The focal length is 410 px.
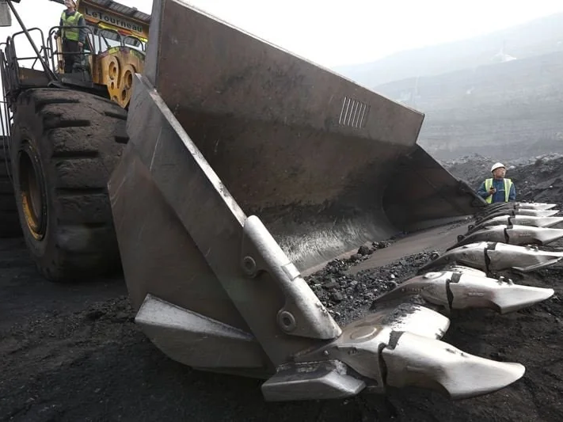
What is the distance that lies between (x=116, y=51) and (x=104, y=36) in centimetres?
142

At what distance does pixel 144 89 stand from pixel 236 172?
792 millimetres

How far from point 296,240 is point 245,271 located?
5.10 ft

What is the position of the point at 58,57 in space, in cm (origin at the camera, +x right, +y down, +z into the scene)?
(-242, -167, 456)

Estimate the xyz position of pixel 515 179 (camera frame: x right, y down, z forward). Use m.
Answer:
(4.61, -0.63, 7.98)

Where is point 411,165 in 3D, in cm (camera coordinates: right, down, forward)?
(118, -41, 371)

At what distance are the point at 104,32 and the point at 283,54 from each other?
328 cm

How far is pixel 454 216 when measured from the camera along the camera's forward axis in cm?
350

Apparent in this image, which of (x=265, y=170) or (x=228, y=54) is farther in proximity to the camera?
(x=265, y=170)

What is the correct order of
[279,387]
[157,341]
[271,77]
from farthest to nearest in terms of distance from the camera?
[271,77], [157,341], [279,387]

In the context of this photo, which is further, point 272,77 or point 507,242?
point 272,77

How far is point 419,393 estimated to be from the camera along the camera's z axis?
138cm

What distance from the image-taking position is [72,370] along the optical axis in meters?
1.76

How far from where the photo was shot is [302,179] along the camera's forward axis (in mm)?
2780

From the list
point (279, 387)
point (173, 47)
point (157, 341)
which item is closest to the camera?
point (279, 387)

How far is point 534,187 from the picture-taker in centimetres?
659

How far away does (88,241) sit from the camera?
253cm

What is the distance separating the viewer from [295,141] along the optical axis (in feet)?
8.37

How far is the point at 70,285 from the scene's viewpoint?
2805 mm

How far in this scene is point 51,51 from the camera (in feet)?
11.8

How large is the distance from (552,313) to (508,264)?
0.76m

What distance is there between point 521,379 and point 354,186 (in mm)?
2101

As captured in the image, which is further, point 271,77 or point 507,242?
point 271,77
